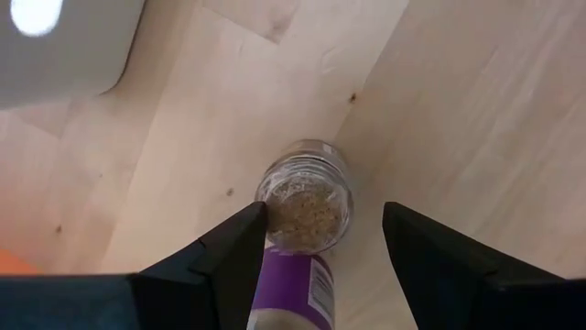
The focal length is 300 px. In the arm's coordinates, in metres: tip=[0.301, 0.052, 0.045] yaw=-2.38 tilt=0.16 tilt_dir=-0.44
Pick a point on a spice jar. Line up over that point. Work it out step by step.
Spice jar: pixel (304, 191)
Spot straight below the gripper: (322, 219)
Gap right in the image ≈ -0.008 m
Gap up in the image ≈ 0.010 m
Image right, in the arm's axes = (cos(yaw), sin(yaw)) = (cos(-2.38), sin(-2.38)) = (-0.724, -0.690)
Image up, in the arm's axes = (-sin(yaw), cos(yaw)) = (0.690, -0.724)
Move = gap right × image right + gap up × image up = -0.008 × (-0.724, -0.690) + 0.010 × (0.690, -0.724) = (0.013, -0.002) m
New position = tip + move = (0.301, 0.052) + (0.013, -0.002) = (0.314, 0.050) m
Length of the move = √(0.013² + (-0.002)²) = 0.013 m
Lined up before the move (within 0.02 m)? 0.013 < 0.02, so yes
